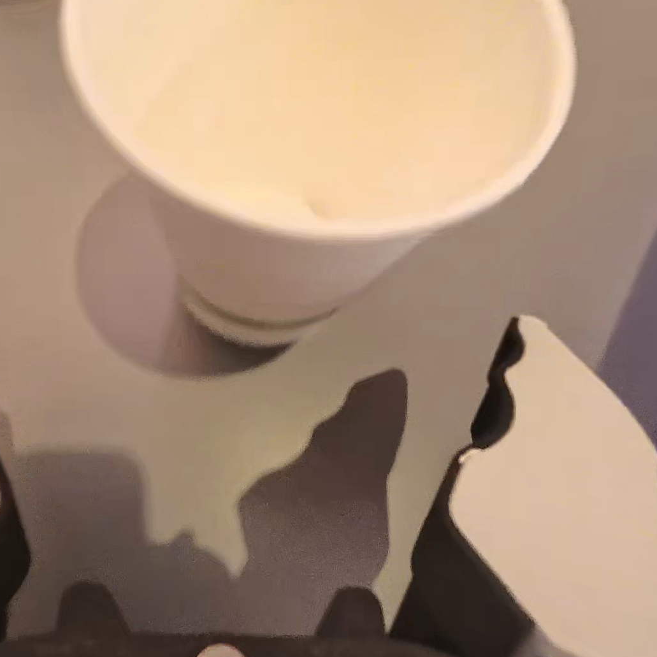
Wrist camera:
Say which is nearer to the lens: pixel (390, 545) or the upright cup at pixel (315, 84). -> upright cup at pixel (315, 84)
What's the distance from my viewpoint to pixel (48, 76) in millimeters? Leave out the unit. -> 197
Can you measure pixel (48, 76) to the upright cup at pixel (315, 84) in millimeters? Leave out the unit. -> 135
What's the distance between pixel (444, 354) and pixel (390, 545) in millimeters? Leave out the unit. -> 70
